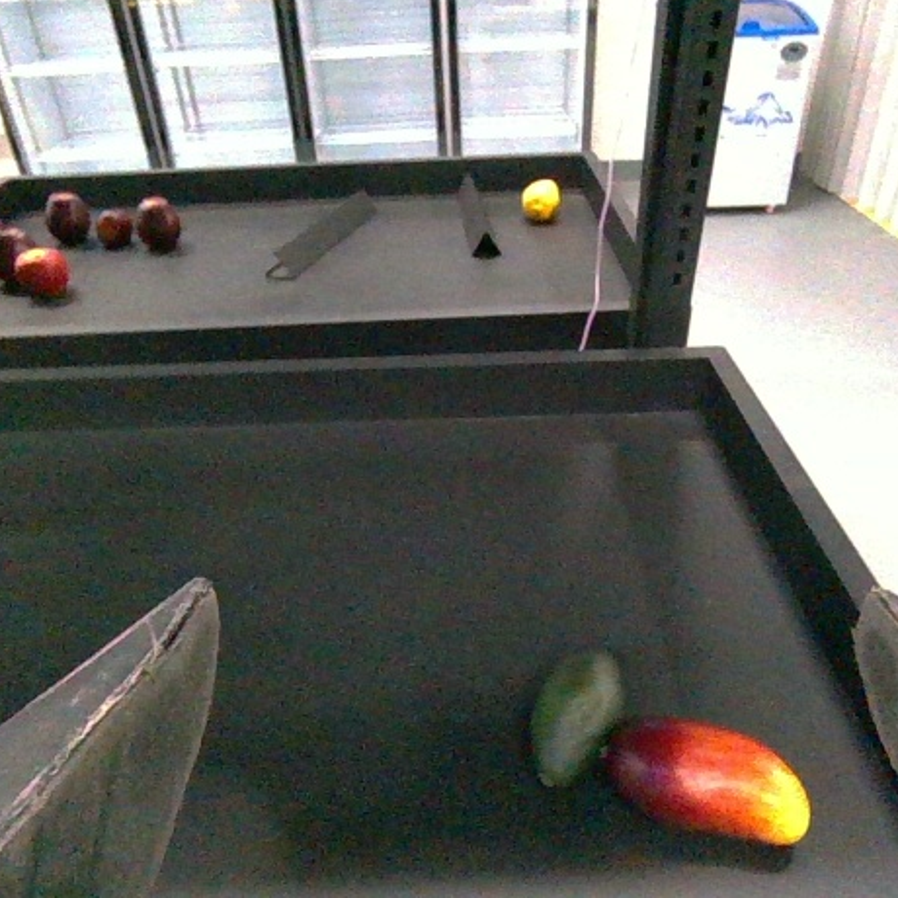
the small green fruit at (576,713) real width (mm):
51
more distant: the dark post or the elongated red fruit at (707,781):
dark post
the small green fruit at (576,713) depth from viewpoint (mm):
506
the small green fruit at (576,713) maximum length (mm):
95
